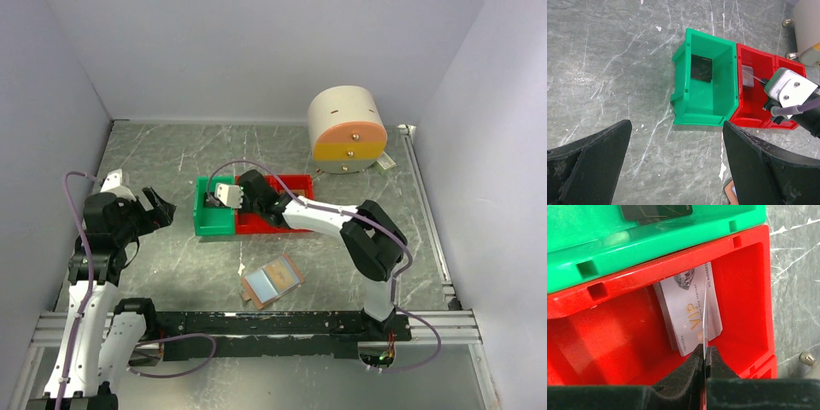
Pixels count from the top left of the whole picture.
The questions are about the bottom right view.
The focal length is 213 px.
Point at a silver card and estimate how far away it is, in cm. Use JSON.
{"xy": [685, 310], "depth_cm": 19.7}
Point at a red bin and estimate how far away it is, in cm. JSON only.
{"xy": [746, 291], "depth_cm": 18.7}
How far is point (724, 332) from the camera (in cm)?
23.5
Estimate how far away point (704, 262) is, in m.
0.125
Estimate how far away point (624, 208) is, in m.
0.156
